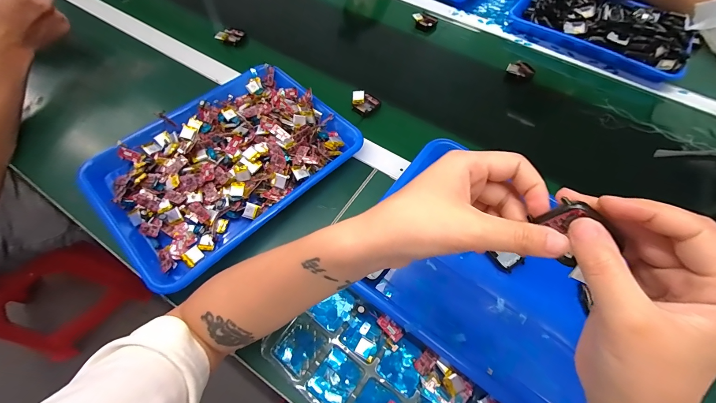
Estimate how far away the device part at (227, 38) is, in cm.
61.1
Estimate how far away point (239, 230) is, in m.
0.419
